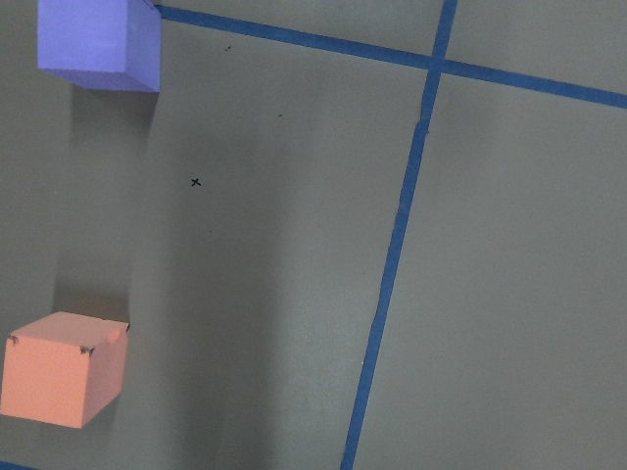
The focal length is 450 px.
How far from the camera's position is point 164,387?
1.241 ft

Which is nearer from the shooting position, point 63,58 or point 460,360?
point 63,58

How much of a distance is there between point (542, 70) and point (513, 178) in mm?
84

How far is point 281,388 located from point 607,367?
0.27m

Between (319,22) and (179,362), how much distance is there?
0.29 meters

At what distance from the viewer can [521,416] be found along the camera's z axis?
37.2 centimetres

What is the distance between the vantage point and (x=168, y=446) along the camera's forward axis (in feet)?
1.26

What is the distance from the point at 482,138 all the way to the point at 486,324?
0.15 metres

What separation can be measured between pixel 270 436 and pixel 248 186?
0.21m

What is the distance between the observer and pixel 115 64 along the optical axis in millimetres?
296

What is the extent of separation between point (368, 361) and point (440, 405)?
0.07m

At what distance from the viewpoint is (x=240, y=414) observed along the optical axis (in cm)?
37.9

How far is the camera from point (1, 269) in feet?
1.22

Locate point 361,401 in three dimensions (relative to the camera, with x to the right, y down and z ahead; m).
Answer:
(0.038, 0.140, 0.375)

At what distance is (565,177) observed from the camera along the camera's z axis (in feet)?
1.16

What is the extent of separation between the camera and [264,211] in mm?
362

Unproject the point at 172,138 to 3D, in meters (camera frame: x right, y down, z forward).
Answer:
(-0.112, -0.075, 0.359)

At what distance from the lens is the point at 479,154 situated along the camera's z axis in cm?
35.3

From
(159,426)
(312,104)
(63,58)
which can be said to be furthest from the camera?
(159,426)

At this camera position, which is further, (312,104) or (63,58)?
(312,104)

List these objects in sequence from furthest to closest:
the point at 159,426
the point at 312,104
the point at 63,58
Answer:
the point at 159,426
the point at 312,104
the point at 63,58

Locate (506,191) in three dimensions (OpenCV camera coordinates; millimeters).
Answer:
(151, -33, 355)
